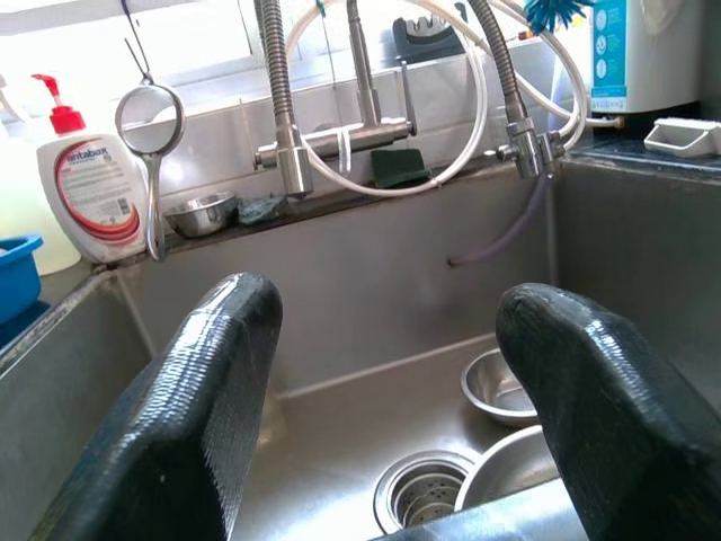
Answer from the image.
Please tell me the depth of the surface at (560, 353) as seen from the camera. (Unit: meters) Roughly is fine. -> 0.08 m.
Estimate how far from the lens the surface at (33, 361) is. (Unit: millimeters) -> 326 mm.
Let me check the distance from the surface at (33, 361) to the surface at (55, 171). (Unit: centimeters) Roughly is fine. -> 22 cm.
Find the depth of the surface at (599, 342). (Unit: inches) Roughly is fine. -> 3 in.
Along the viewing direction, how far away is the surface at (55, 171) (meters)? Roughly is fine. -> 0.45 m.
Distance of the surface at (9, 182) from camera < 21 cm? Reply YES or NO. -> NO.
